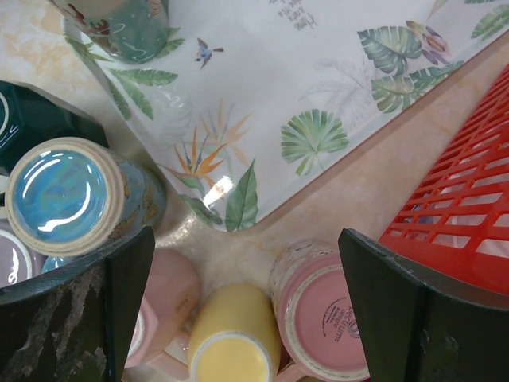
if the hand moves 0.007 m straight ahead, does it still fall short of the pink mug near (172, 290)
Yes or no? Yes
Give the horizontal offset in the image from the fingertips to the pink mug near (172, 290). I need it in m. 0.060 to the left
Tell me how much farther the gripper must advance to line up with the leaf-patterned tray near (294, 79). I need it in m. 0.221
